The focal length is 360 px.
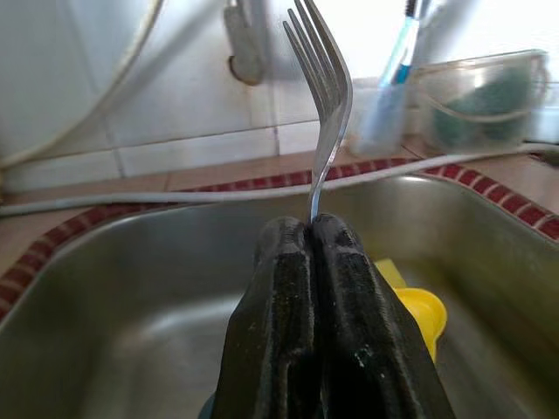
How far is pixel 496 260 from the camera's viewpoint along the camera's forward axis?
31.0cm

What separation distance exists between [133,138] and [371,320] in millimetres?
409

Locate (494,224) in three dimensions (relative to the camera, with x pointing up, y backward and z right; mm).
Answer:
(-15, -308, 188)

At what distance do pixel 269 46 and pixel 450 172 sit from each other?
0.775 ft

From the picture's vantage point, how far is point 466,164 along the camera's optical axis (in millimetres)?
362

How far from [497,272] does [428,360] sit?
0.307 meters

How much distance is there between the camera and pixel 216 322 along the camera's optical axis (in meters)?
0.406

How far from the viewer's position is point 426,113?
1.203ft

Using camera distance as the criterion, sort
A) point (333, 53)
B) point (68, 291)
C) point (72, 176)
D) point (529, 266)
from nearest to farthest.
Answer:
point (333, 53) → point (529, 266) → point (68, 291) → point (72, 176)

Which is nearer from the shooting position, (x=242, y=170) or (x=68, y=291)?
(x=68, y=291)

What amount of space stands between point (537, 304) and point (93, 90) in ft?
1.520

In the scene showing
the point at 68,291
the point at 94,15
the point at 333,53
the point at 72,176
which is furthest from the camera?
the point at 72,176

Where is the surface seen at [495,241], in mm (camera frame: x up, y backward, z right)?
(-30, -309, 190)

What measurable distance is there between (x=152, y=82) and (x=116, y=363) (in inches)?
11.74

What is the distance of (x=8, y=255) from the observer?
295mm

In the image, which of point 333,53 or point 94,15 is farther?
point 94,15

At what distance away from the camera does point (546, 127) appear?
382 millimetres

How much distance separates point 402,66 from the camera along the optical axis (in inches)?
13.93

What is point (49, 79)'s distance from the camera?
366mm

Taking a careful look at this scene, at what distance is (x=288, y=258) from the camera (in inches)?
2.86

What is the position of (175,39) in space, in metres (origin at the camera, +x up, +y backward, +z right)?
(0.177, -0.369, -0.111)

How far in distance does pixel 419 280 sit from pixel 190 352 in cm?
27.1

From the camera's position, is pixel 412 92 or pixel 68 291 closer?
pixel 68 291
